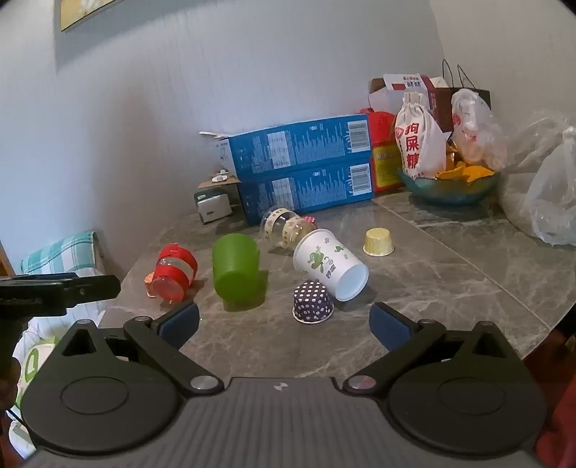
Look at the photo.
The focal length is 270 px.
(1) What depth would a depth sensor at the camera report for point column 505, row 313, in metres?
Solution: ~0.22 m.
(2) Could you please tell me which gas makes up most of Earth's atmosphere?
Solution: Nitrogen makes up most of Earth's atmosphere.
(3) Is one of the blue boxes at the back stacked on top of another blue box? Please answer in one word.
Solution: Yes
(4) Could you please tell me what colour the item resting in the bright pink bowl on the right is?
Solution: The bowl on the right is actually teal rather than pink, and the item in it is orange.
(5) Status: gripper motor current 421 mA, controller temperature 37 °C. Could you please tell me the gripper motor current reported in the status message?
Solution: The reported gripper motor current is 421 mA.
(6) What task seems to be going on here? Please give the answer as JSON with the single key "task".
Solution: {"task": "picking up or sorting small objects on a table with a gripper"}
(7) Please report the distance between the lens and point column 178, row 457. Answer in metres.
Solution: ~0.03 m.
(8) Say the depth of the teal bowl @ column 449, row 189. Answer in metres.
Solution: ~0.42 m.
